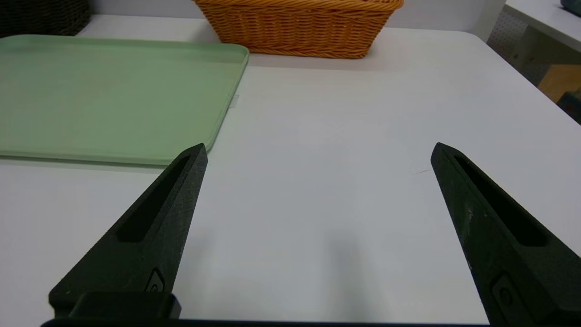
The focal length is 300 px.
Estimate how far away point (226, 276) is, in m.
0.19
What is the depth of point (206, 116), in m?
0.32
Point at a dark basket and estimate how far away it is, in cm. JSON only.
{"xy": [53, 17], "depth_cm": 44.5}
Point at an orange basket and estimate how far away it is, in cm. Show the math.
Pixel: (327, 28)
Edge pixels: (214, 29), (381, 29)
Size in pixels = 381 − 214 = 167 px
Physical size ≈ 23.6 cm
Distance from the camera = focal length × physical size ÷ size in pixels = 300 × 23.6 ÷ 167 = 42.4 cm
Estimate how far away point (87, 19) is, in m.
0.53
